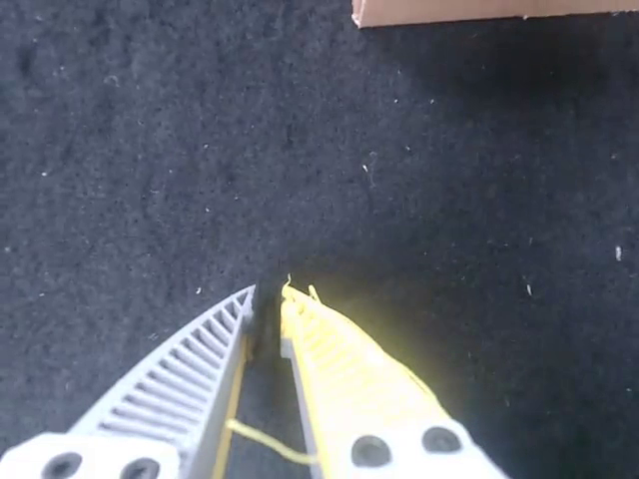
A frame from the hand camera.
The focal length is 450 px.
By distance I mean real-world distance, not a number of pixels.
| pixel (561, 191) to pixel (590, 161) straight line | 13 millimeters |
| pixel (590, 161) range from camera | 137 millimeters |
| Euclidean pixel (588, 154)–pixel (597, 427) | 81 millimeters |
| pixel (588, 154) distance to camera | 137 millimeters |
| pixel (561, 191) camera distance | 137 millimeters |
| pixel (405, 241) range from camera | 136 millimeters |
| pixel (597, 427) z-depth | 132 millimeters |
